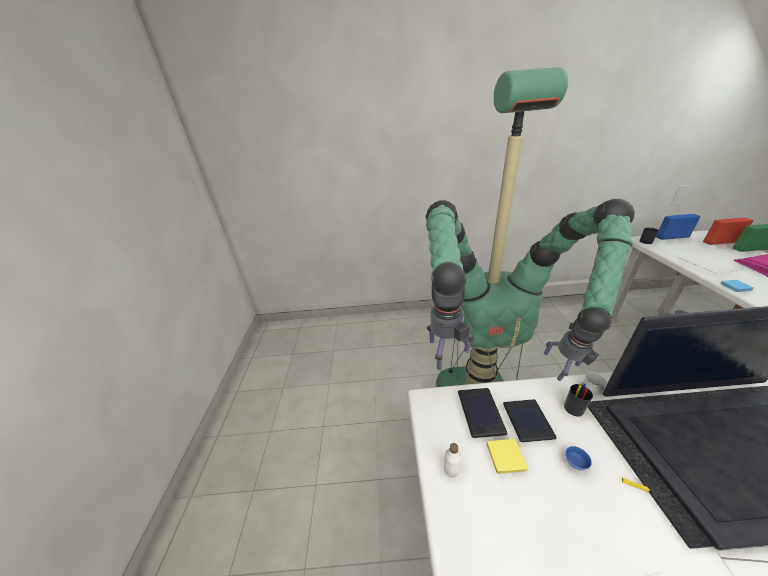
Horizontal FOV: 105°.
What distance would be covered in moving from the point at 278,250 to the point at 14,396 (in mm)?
1727

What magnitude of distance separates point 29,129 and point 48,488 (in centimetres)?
132.2

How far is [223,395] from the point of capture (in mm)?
2204

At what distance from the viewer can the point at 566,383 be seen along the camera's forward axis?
1213mm

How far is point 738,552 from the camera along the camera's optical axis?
0.751m

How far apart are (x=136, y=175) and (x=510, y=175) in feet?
6.159

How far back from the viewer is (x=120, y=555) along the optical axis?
51.42 inches

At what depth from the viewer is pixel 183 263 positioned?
1892 millimetres

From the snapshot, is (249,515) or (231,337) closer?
(249,515)

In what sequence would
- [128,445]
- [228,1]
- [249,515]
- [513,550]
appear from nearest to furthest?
[513,550]
[128,445]
[249,515]
[228,1]

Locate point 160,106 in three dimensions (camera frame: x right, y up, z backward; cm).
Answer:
(-137.5, 111.6, -180.4)

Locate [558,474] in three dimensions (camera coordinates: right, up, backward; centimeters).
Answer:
(55.5, -59.3, -93.2)

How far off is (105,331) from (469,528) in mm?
1653

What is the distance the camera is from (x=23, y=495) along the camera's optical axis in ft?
3.239

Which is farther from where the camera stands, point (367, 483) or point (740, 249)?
point (740, 249)

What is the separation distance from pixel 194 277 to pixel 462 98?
2194mm

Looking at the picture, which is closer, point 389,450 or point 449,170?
point 389,450

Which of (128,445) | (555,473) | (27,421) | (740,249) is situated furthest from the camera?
(740,249)

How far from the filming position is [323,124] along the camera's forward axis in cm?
204.2

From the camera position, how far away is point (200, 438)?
6.245 feet

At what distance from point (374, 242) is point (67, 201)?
5.934 feet

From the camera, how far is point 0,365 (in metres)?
0.957

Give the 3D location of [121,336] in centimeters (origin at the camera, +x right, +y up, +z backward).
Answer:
(-125.6, -23.2, -140.4)
